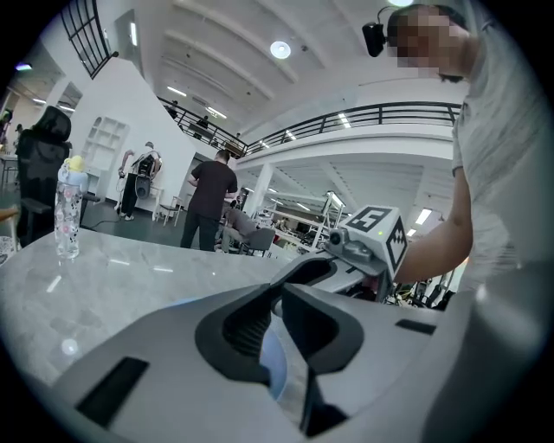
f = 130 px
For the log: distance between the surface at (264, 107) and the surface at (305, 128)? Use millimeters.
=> Estimated: 3776 mm.
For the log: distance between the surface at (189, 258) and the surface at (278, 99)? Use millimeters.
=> Estimated: 6627 mm.
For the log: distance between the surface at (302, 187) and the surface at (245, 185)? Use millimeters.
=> Estimated: 2556 mm.
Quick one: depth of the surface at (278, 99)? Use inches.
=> Approximately 171.9 in.
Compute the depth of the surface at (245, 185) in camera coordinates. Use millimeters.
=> Roughly 5728 mm from the viewpoint.
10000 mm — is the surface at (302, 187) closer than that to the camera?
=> yes
